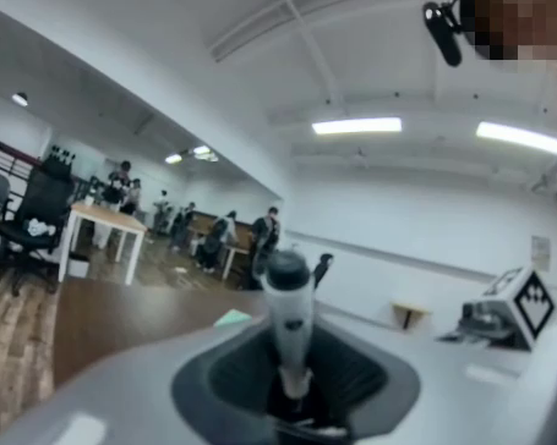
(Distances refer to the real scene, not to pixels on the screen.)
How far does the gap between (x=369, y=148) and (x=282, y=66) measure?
81.97 inches

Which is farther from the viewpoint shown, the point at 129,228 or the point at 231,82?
the point at 231,82

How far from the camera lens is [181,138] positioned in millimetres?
5472

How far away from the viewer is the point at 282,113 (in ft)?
10.827

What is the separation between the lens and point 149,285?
2173 millimetres

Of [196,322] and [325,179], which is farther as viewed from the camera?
[325,179]

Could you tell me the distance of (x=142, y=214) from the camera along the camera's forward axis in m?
5.624

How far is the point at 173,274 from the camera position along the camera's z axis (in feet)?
9.697

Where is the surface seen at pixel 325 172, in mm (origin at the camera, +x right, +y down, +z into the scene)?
(1061, -1149, 4086)

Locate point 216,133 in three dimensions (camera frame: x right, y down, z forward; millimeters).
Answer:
(-1001, -1403, 2720)

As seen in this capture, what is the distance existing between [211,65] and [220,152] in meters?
1.407

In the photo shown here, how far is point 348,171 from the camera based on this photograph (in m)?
3.742

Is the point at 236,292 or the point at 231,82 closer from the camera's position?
the point at 236,292

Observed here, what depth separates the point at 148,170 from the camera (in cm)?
561.0

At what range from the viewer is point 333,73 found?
213.3 centimetres

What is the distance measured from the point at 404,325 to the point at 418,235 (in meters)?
1.540

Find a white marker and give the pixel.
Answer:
(290, 312)

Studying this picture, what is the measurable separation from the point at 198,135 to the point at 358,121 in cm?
223.5
